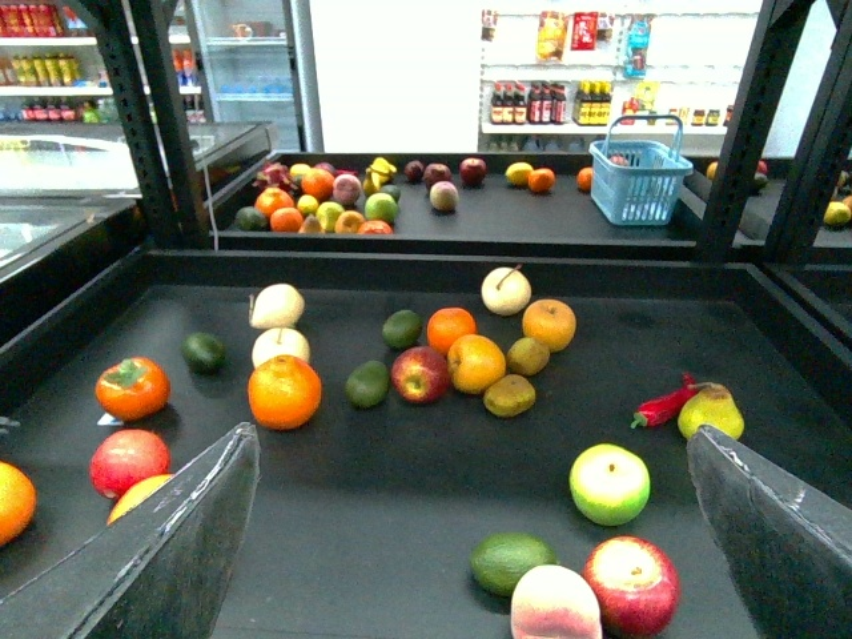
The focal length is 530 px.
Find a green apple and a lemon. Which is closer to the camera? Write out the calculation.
Green apple: pixel (607, 479), depth ≈ 56.4 cm
Lemon: pixel (519, 172), depth ≈ 170.8 cm
Compare the depths: 56.4 < 170.8
Closer to the camera: green apple
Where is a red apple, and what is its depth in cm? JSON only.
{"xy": [631, 575], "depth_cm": 46.3}
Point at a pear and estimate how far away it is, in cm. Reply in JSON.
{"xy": [714, 409], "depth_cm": 65.2}
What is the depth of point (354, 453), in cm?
67.7
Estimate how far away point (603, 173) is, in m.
1.437
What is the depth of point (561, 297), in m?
1.040
